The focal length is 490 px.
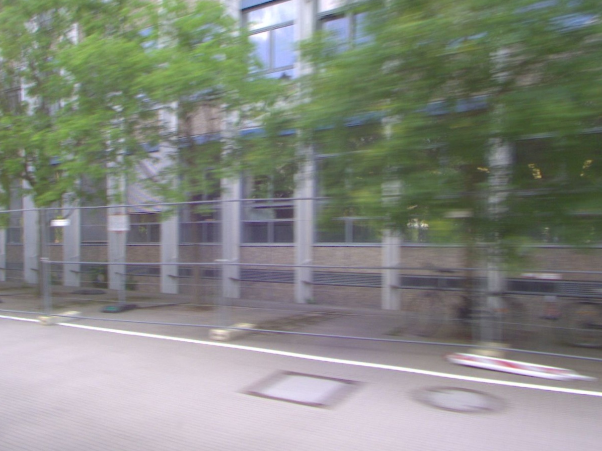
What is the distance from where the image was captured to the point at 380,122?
6178 millimetres

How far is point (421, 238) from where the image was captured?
14140mm

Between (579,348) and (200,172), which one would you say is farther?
(200,172)

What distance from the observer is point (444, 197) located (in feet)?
18.6

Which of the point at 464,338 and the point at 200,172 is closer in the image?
the point at 464,338

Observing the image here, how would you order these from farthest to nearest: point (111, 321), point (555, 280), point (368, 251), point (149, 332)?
1. point (368, 251)
2. point (555, 280)
3. point (111, 321)
4. point (149, 332)

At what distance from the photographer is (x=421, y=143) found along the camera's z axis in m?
5.32

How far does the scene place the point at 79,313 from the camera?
8.68 meters

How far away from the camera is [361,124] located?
6325mm

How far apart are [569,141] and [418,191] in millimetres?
1623

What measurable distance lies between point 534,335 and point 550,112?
14.7 ft

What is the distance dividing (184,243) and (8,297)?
22.1 feet

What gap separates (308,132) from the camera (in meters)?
6.58

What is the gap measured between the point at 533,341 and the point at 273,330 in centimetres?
403

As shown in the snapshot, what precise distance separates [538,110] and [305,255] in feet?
34.7

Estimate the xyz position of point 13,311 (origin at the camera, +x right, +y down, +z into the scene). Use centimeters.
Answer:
(-578, 167, 939)

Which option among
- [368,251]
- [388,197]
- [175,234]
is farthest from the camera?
[175,234]

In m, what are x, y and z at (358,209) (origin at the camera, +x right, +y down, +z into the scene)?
(0.71, -0.19, 6.34)

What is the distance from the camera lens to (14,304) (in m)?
10.3

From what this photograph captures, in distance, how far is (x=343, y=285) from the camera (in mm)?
14986

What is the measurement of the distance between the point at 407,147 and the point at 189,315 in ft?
18.5

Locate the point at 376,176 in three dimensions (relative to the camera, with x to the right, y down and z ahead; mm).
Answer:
(845, -537, 5765)

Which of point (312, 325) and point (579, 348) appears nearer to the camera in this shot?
point (579, 348)
